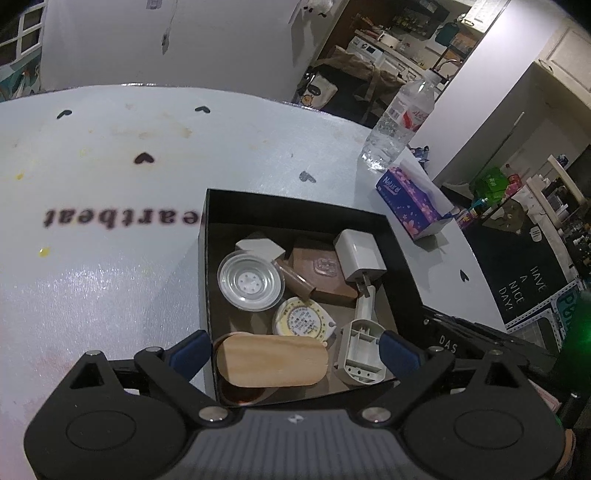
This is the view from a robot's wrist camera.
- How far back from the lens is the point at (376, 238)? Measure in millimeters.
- 308 millimeters
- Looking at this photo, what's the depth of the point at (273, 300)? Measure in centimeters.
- 22.6 centimeters
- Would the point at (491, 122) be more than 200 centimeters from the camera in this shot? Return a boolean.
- false
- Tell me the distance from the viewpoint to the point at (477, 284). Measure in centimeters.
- 43.7 centimeters
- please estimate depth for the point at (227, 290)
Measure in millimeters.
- 214 millimeters
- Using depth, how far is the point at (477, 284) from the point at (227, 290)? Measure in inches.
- 17.9 inches
